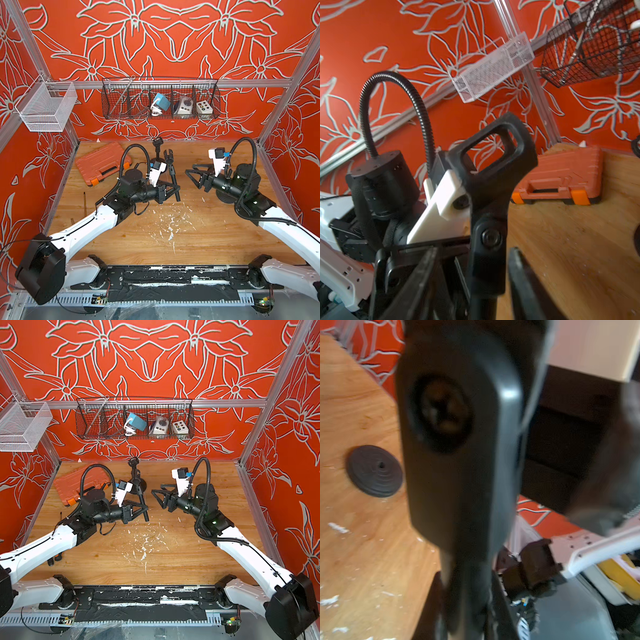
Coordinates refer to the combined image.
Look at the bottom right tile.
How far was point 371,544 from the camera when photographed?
0.323m

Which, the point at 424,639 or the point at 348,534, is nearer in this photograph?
the point at 424,639

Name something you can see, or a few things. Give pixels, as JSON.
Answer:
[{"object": "black microphone clip", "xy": [454, 430]}]

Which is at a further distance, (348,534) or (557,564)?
(557,564)

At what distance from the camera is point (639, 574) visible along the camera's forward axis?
0.901 metres

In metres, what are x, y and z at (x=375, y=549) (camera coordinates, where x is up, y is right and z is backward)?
(-0.101, -0.167, -0.323)

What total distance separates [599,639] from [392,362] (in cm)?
103.1

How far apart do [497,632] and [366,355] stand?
0.802 meters

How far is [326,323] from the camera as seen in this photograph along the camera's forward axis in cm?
54.3

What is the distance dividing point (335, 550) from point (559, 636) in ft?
1.792

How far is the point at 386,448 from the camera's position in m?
0.464

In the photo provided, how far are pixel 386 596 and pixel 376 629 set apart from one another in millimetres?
38

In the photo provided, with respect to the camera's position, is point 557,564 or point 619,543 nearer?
point 619,543

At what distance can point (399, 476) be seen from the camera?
0.418 m

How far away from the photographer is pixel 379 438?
1.516ft

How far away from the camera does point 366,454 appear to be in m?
0.385

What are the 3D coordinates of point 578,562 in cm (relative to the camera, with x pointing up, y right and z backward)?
(-13.7, 17.5, -39.7)

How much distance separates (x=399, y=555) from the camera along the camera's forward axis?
0.349 m
